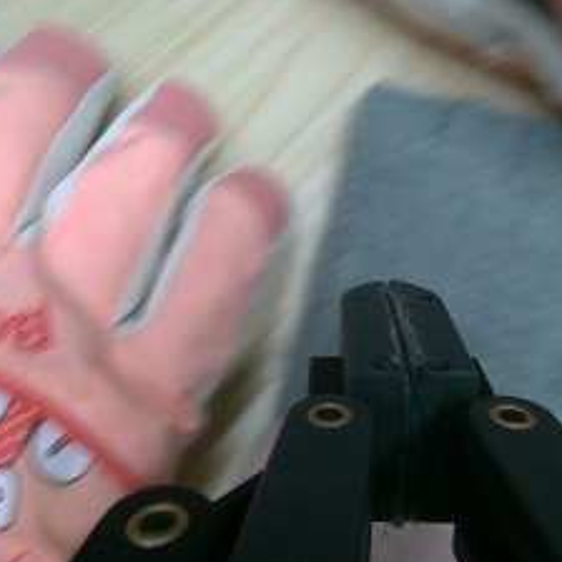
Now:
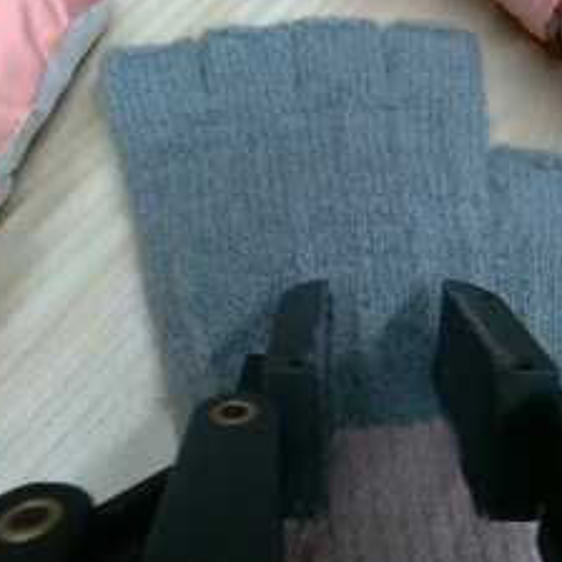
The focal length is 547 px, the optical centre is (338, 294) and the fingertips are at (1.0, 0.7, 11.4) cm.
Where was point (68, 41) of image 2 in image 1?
[263, 270]
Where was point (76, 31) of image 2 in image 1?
[269, 259]
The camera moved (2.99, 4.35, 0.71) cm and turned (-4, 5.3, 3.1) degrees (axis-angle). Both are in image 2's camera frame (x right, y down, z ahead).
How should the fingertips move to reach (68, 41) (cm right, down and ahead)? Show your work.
Match in image 1: (263, 270)
Lens distortion: small
With the camera's turn undone = (263, 270) rotated by (4, -5.3, -3.1) degrees = (208, 236)
Shift in y = 236 - 41 = 195 px
Pixels from centre = 236 - 294 = -58 px
Depth = (focal length × move down - pixels from centre × move ahead) / shift = (547 × 4.35 - (-58) × 0.71) / 195 = (2379.45 - (-41.18)) / 195 = 2420.63 / 195 = 12.4 cm
Right of the camera = (x - centre x) × depth / focal length = (68 - 338) × 12.4 / 547 = -6.1 cm
Down from the camera = (y - centre y) × depth / focal length = (41 - 294) × 12.4 / 547 = -5.7 cm
Offset = (right, down, depth) - fingertips = (-6.1, -5.7, 12.4) - (1.0, 0.7, 11.4) = (-7.1, -6.4, 1.0) cm
If I closed now, would that point be between the fingertips? no
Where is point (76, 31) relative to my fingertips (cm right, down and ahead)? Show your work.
Match in image 1: (269, 259)
Lens distortion: small
With the camera's turn undone = (269, 259) rotated by (4, -5.3, -3.1) degrees = (213, 225)
Shift in y = 225 - 31 = 194 px
Pixels from centre = 225 - 294 = -69 px
Depth = (focal length × move down - pixels from centre × move ahead) / shift = (547 × 4.35 - (-69) × 0.71) / 194 = (2379.45 - (-48.99)) / 194 = 2428.44 / 194 = 12.5 cm
Right of the camera = (x - centre x) × depth / focal length = (76 - 338) × 12.5 / 547 = -6.0 cm
Down from the camera = (y - centre y) × depth / focal length = (31 - 294) × 12.5 / 547 = -6.0 cm
Offset = (right, down, depth) - fingertips = (-6.0, -6.0, 12.5) - (1.0, 0.7, 11.4) = (-7.0, -6.7, 1.1) cm
If I closed now, would that point be between the fingertips? no
